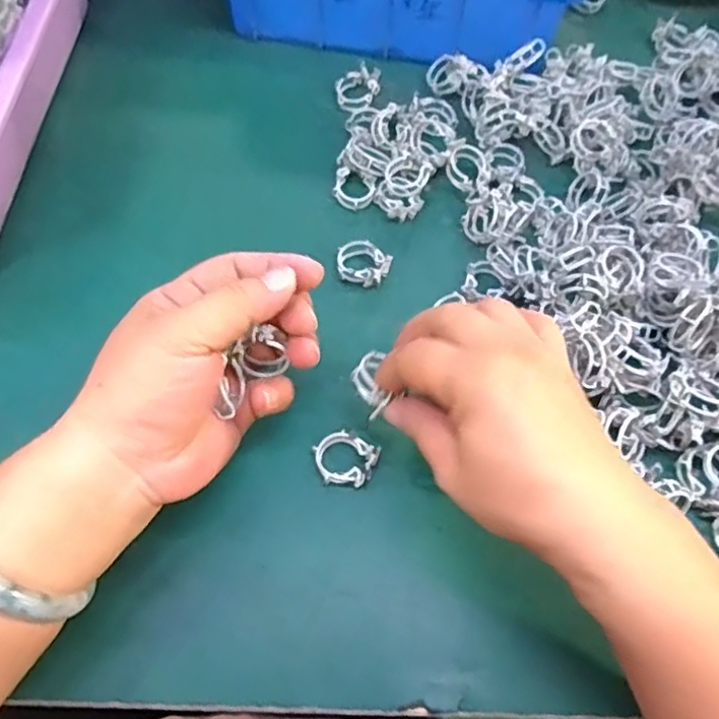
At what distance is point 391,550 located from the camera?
29.7cm

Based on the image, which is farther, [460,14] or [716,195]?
[460,14]

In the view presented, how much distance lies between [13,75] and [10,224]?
87mm

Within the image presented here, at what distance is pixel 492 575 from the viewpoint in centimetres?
29.0

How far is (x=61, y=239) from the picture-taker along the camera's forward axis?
0.363m

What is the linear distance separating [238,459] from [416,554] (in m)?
0.098

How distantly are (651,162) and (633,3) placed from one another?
0.550 feet

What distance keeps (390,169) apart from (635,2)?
26.3 centimetres

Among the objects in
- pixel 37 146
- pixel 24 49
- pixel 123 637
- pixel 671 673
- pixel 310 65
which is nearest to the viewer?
pixel 671 673

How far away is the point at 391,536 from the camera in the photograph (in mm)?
300

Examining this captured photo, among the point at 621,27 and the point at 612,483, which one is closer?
the point at 612,483

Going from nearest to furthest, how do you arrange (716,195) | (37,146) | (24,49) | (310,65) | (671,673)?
(671,673) < (24,49) < (716,195) < (37,146) < (310,65)

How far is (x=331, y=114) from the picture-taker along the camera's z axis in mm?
415

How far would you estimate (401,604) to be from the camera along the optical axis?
28.7cm

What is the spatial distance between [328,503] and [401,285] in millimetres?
135

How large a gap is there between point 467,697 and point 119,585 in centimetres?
16.2

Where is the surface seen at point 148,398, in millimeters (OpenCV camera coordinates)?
(-78, 15, 232)

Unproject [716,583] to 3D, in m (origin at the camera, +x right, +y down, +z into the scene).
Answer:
(0.124, 0.078, 0.217)

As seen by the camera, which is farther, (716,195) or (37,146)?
(37,146)

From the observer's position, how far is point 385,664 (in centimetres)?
27.7

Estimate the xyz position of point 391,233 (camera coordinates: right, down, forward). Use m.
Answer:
(0.019, -0.077, 0.379)

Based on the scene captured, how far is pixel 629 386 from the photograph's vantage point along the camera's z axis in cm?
31.7

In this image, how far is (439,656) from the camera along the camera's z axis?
27.7cm
